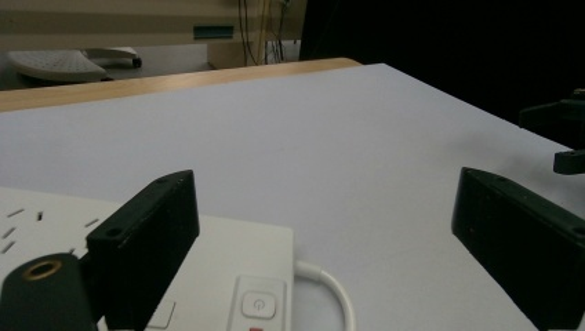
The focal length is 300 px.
pixel of the power button: x=257, y=304
